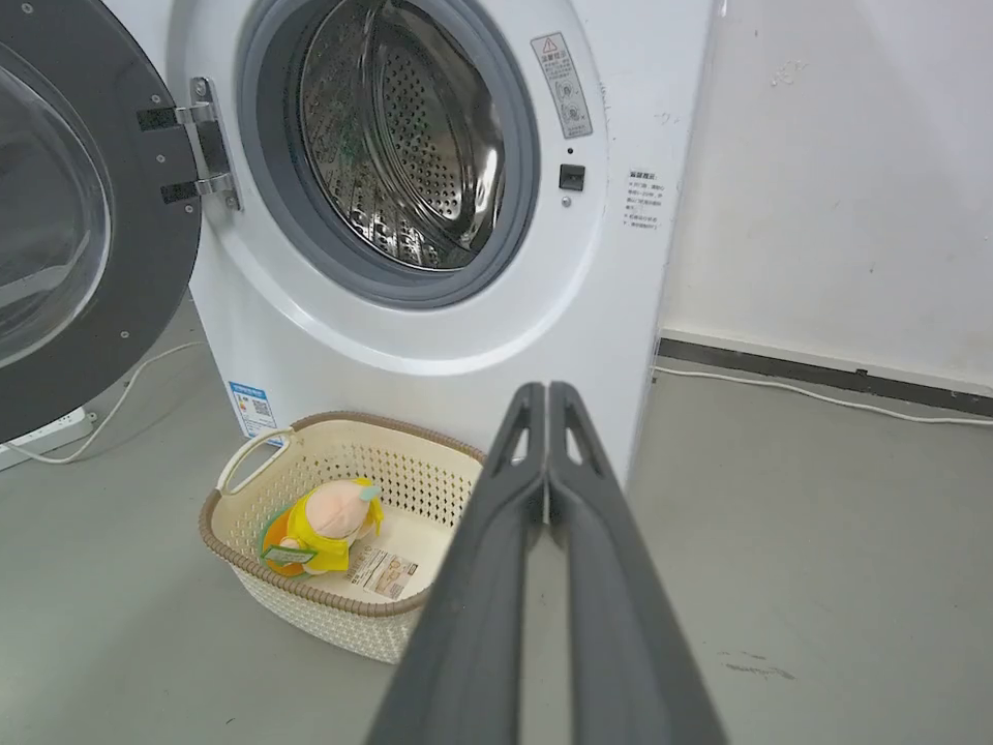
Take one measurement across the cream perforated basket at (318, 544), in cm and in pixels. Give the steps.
True span ≈ 25.2 cm
Endpoints: (286, 620), (372, 416)
Span in the image = sqrt((372 - 286)^2 + (620 - 416)^2) = 221 px
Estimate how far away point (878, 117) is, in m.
0.780
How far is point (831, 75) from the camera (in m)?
0.772
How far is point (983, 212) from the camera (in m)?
0.797
